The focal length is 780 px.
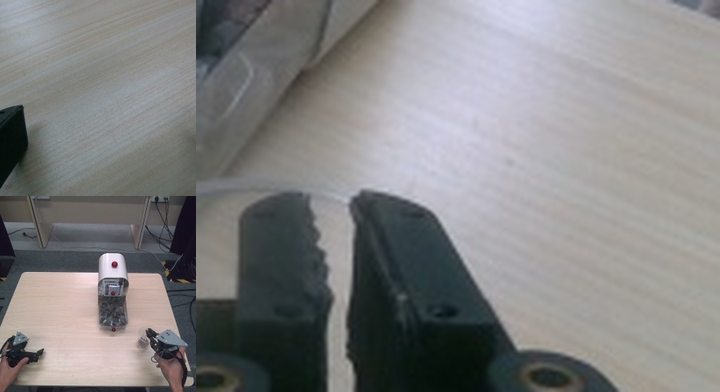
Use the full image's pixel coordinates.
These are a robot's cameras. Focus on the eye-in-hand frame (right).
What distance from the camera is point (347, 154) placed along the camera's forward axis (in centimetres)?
29.6

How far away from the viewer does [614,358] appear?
26.7 centimetres

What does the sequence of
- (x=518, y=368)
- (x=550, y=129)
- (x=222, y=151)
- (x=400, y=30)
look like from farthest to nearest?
1. (x=400, y=30)
2. (x=550, y=129)
3. (x=222, y=151)
4. (x=518, y=368)

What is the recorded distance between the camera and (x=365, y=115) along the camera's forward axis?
318 millimetres

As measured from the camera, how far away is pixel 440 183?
0.995ft

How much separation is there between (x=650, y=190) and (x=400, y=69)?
0.12m

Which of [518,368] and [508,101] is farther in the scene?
[508,101]

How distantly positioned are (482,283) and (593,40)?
0.678ft

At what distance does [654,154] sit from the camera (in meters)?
0.37

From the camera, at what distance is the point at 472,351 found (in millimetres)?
80

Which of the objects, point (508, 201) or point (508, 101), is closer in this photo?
point (508, 201)

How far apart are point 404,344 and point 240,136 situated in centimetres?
18.4

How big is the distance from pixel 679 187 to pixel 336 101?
0.482 ft

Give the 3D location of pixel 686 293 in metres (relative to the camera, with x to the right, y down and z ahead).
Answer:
(0.078, 0.035, 0.304)

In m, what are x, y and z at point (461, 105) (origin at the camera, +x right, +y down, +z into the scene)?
(0.000, -0.039, 0.347)

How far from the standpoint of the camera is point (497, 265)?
0.28 metres

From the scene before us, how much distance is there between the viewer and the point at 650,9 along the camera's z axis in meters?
0.49

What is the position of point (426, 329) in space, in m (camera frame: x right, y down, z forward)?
(-0.003, 0.013, 0.079)

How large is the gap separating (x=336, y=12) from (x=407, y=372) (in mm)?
233

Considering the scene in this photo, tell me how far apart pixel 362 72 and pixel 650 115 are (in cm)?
14.0

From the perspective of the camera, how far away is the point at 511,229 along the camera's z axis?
0.30m

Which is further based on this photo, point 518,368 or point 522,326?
point 522,326

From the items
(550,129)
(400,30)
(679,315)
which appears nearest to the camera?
(679,315)
